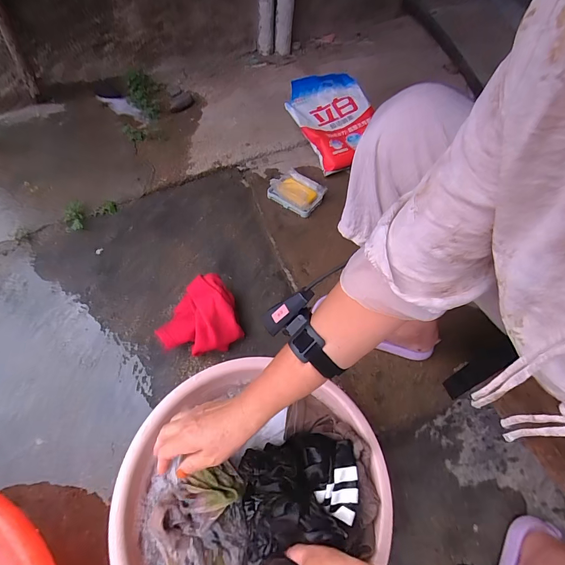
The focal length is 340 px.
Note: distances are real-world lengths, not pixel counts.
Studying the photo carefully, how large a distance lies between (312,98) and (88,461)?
1101 millimetres

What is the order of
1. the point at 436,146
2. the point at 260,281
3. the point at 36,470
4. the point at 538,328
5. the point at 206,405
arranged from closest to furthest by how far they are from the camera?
the point at 538,328
the point at 436,146
the point at 206,405
the point at 36,470
the point at 260,281

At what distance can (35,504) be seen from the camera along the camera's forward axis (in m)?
0.539

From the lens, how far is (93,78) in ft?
3.969

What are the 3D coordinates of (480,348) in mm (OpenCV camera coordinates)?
(387, 128, 668)

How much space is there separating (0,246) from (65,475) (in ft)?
1.847

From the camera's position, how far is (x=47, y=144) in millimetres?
932

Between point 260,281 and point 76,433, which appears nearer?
point 76,433

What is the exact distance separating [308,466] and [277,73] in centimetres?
138.4

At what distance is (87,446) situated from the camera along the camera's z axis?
59.6 centimetres

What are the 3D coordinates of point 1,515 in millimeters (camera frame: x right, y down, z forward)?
(-310, 256, 390)

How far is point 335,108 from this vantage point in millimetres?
1053

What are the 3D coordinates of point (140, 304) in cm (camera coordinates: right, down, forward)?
(-30.6, 4.7, 74.7)

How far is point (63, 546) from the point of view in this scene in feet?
1.692

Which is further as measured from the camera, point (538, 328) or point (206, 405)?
point (206, 405)

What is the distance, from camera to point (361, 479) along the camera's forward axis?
1.484ft

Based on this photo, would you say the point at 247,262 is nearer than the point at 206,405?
No

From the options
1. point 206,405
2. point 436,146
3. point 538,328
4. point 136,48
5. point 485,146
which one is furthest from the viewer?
point 136,48

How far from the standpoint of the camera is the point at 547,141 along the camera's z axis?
0.190 metres

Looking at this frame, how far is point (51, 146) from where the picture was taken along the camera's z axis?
0.928m

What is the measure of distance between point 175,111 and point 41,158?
44.1 centimetres

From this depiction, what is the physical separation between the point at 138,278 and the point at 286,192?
414 mm

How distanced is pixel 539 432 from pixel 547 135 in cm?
21.1
